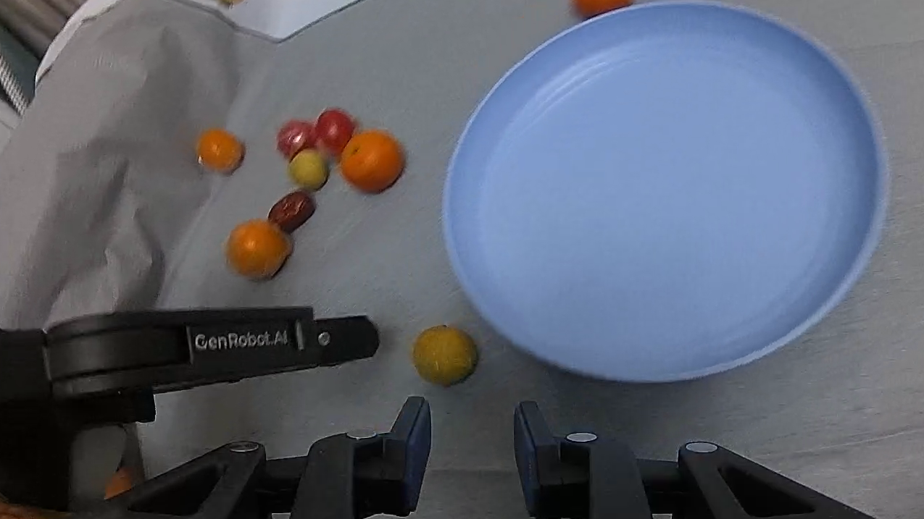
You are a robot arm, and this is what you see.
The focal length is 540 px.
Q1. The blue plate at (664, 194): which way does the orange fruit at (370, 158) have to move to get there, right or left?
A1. Right

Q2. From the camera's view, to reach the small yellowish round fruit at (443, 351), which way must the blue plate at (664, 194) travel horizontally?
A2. Left

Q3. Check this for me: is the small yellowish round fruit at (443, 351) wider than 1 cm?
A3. Yes

